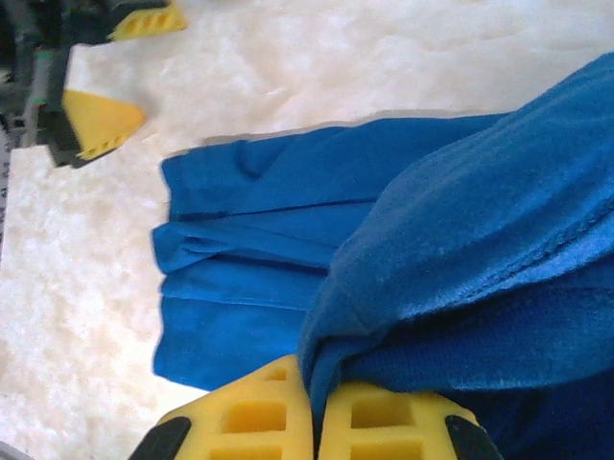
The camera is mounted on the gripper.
Input: How far is the spot at (518, 321) from where the picture was taken? Report lengths in mm. Format: JSON
Output: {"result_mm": 74}
Input: How far is the spot at (460, 106) from where the picture was taken? Report lengths in mm. Format: JSON
Output: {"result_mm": 230}
Input: How far is the spot at (358, 184) from where the picture was taken? Report lengths in mm. Format: JSON
Output: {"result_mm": 242}
Input: How far is the spot at (372, 350) from where the picture was taken? Report lengths in mm. Format: JSON
Output: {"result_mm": 75}
Input: How far is the spot at (186, 222) from where the picture was taken? Report lengths in mm. Format: JSON
Output: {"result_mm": 296}
Input: How far is the spot at (272, 103) from where the picture was taken? Report lengths in mm. Format: JSON
Output: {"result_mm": 284}
